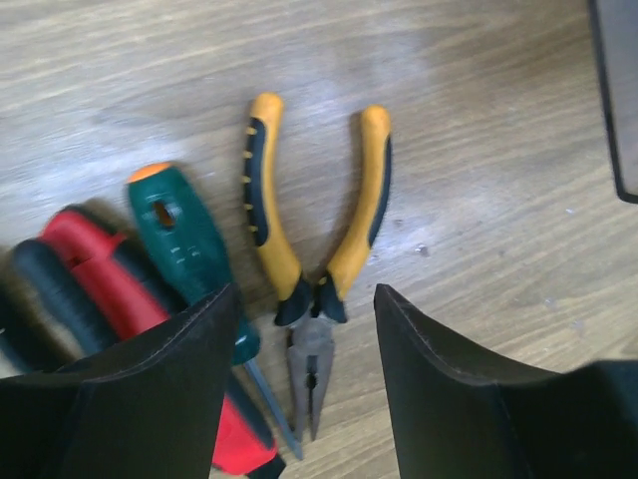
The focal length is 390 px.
### Please compare the green screwdriver at column 180, row 230 and the counter at column 478, row 150 and say which is nearer to the camera. Tell me briefly.
Going with the green screwdriver.

### Could you estimate how far the orange pliers at column 271, row 230 is from the camera? Tell me briefly.
It's about 15.9 centimeters away.

### Distance of the surface at column 563, row 341 from camera < 13 centimeters? (Y/N)
N.

### How far into the scene is the surface at column 346, row 367, counting from the camera? Tell me briefly.
It's roughly 20.0 centimeters from the lens.

